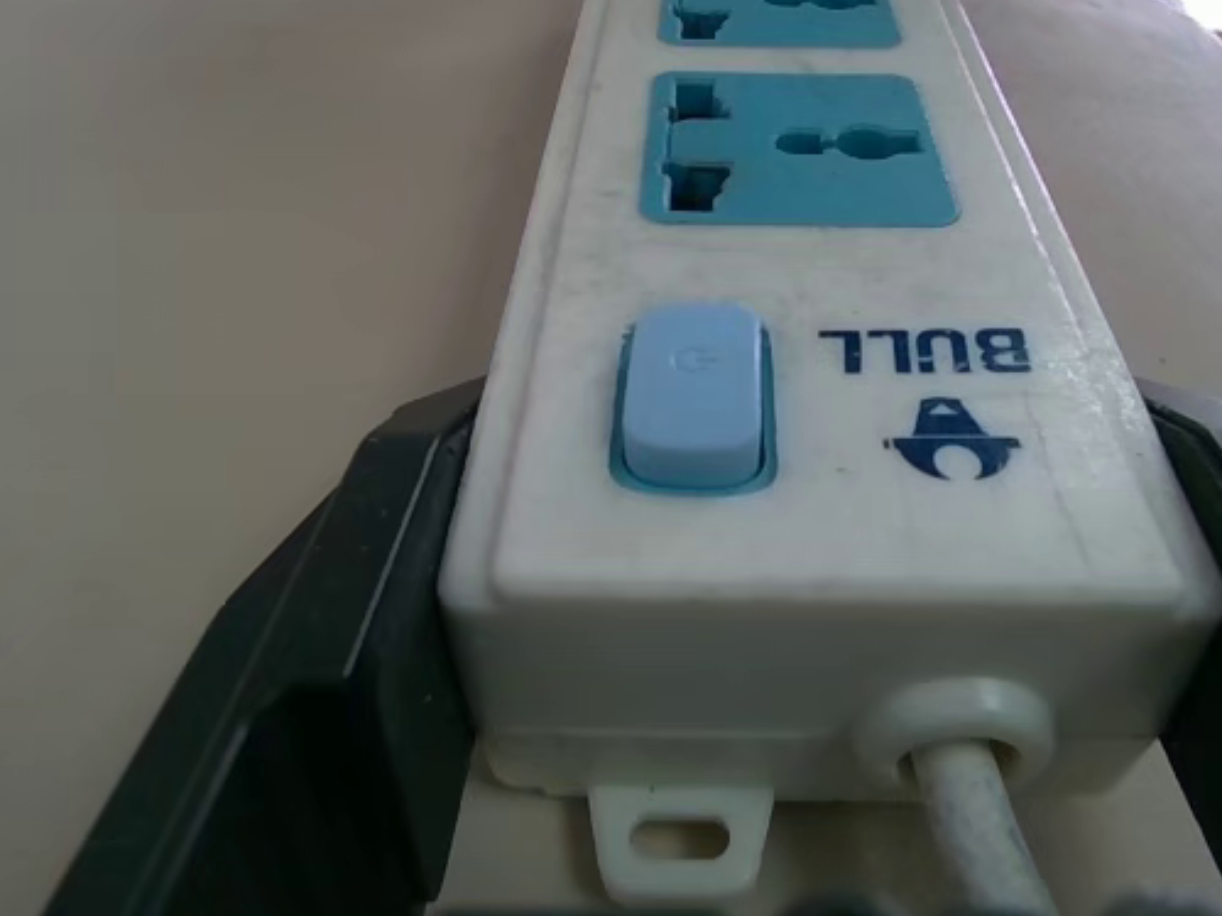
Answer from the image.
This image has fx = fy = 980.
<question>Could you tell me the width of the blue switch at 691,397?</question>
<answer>roughly 11 mm</answer>
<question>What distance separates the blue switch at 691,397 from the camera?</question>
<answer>roughly 77 mm</answer>
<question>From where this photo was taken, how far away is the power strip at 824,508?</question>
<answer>roughly 72 mm</answer>
